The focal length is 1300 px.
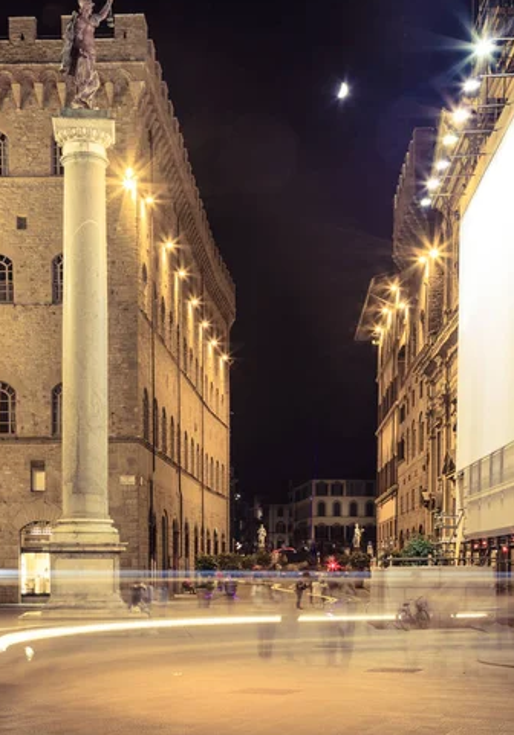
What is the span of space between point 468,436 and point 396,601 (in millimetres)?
9630

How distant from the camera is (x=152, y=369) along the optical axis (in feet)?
181

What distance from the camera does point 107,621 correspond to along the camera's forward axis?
33060 mm

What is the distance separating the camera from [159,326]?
5920 centimetres

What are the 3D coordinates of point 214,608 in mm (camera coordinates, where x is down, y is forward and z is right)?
(8111, 43908, -1412)

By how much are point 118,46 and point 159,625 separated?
89.2 ft

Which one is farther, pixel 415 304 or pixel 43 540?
pixel 415 304

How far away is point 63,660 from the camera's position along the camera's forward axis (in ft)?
75.5

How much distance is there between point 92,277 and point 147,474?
65.0 feet

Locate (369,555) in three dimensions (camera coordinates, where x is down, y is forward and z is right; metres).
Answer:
(10.71, 74.36, 6.40)

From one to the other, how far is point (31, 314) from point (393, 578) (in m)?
20.8

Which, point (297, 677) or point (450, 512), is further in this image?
point (450, 512)

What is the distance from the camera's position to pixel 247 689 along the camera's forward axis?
17787 millimetres

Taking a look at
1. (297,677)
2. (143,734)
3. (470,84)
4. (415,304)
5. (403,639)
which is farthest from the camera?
(415,304)

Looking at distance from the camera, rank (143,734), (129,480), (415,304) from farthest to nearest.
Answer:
(415,304) > (129,480) > (143,734)

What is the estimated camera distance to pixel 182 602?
48.7 meters

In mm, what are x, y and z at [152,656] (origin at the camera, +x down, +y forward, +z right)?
(5347, 24219, -1939)

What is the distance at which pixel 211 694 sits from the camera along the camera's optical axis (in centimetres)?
1724

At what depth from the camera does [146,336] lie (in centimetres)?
5384

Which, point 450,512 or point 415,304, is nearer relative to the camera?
point 450,512

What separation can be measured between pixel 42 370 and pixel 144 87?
12.0 meters

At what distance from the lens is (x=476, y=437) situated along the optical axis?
4280 cm

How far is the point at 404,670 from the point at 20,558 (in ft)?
105
